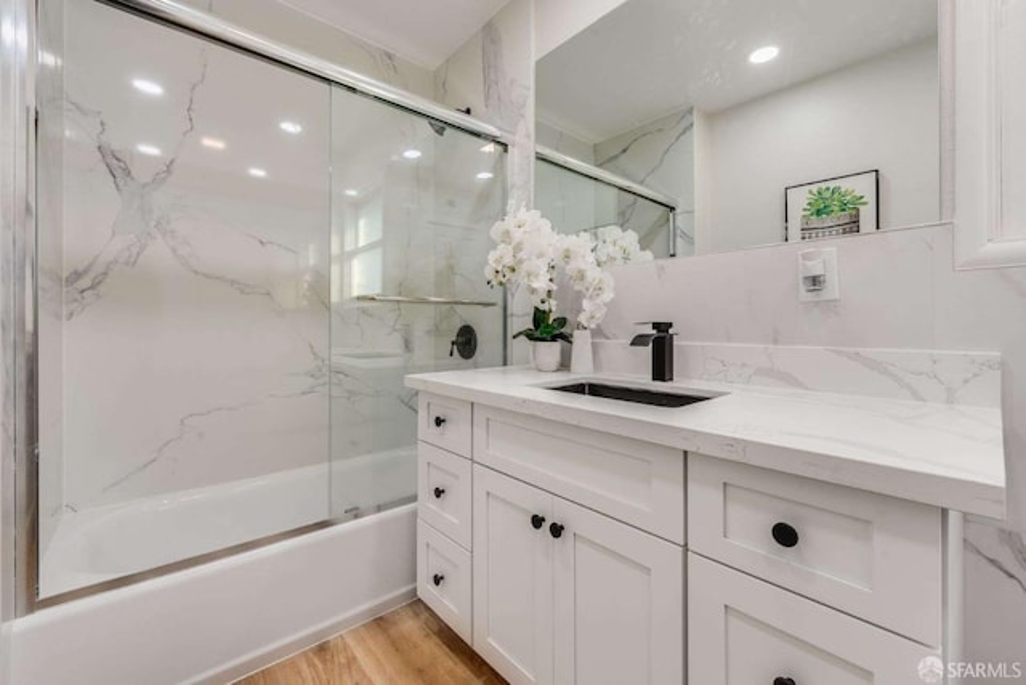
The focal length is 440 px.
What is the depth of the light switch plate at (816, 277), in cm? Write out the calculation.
Opposite edges: (818, 248), (818, 301)
Actual size: about 12.1 cm
Size in pixels = 301 - 248 = 53 px
Depth = focal length * actual size / size in pixels = 440 * 12.1 / 53 = 100.5 cm
